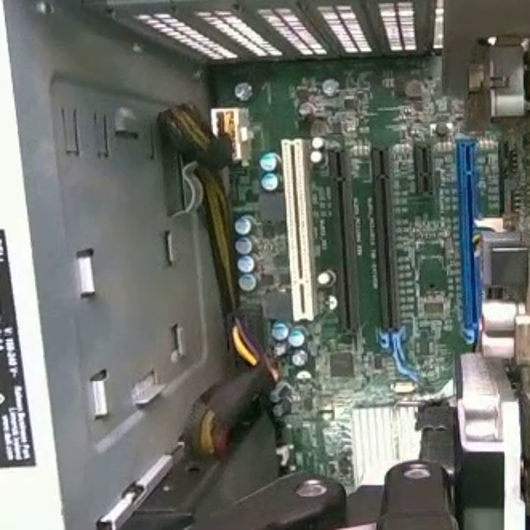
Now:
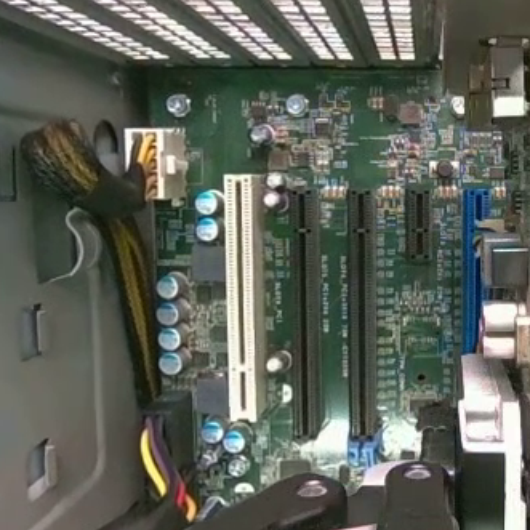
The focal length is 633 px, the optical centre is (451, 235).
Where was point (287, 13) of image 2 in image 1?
[332, 24]
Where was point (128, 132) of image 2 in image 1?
[214, 111]
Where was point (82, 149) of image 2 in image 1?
[199, 121]
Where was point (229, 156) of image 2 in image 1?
[282, 127]
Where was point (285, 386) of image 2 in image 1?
[331, 297]
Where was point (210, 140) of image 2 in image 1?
[267, 116]
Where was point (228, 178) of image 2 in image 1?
[284, 142]
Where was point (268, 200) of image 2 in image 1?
[313, 158]
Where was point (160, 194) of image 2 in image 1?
[238, 155]
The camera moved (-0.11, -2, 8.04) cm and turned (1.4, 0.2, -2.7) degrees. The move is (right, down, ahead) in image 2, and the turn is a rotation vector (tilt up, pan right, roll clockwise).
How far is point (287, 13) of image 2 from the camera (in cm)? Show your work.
In image 1: (332, 24)
Lens distortion: small
Without the rotation = (332, 24) rotated by (-1.4, -0.2, 2.7) degrees = (340, 36)
Disparity in x = 340 − 287 = 53 px
Pixels from centre = 340 − 451 = -111 px
Depth = (focal length × move right − pixels from centre × move ahead) / disparity = (633 × (-0.11) − (-111) × 8.04) / 53 = (-69.63 − (-892.44)) / 53 = 822.81 / 53 = 15.5 cm
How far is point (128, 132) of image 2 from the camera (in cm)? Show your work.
In image 1: (214, 111)
Lens distortion: small
Without the rotation = (214, 111) rotated by (-1.4, -0.2, 2.7) degrees = (218, 116)
Disparity in x = 218 − 128 = 90 px
Pixels from centre = 218 − 451 = -233 px
Depth = (focal length × move right − pixels from centre × move ahead) / disparity = (633 × (-0.11) − (-233) × 8.04) / 90 = (-69.63 − (-1873.32)) / 90 = 1803.69 / 90 = 20.0 cm
